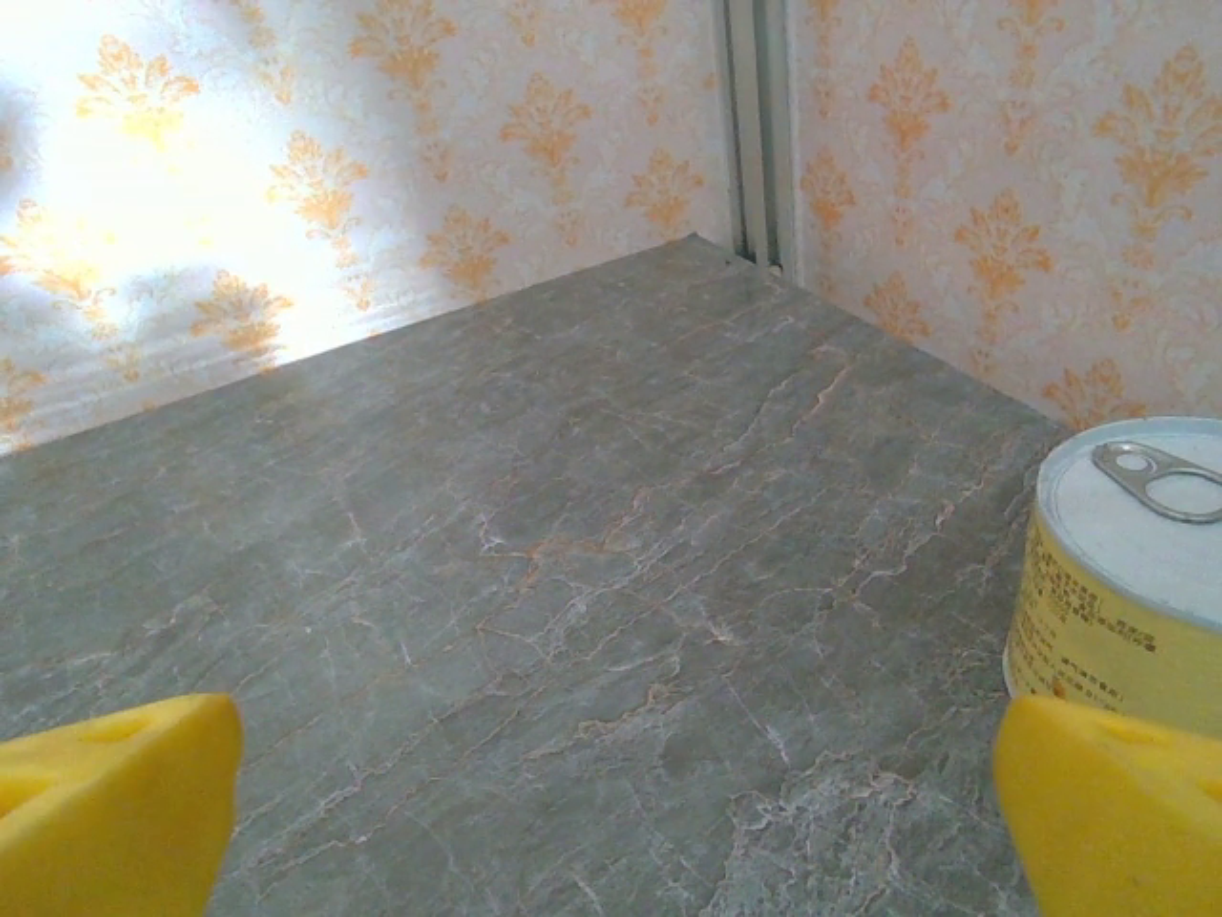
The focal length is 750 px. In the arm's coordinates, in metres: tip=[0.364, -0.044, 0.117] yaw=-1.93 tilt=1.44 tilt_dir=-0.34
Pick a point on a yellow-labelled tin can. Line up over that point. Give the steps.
Yellow-labelled tin can: at (1127, 574)
Where the gripper would land: below the image
Error right in the image ~ 0.099 m
Error up in the image ~ 0.055 m
Image right, in the arm's axes = (cos(yaw), sin(yaw)) = (cos(-1.93), sin(-1.93)) = (-0.352, -0.936)
Image up, in the arm's axes = (-sin(yaw), cos(yaw)) = (0.936, -0.352)
Move = error right * image right + error up * image up = 0.099 * (-0.352, -0.936) + 0.055 * (0.936, -0.352) = (0.017, -0.112) m
Target = tip + move = (0.364, -0.044) + (0.017, -0.112) = (0.381, -0.156) m
Distance to move = sqrt(0.017**2 + (-0.112)**2) = 0.113 m
Lined up before moving (within 0.02 m)? 0.113 >= 0.02, so no
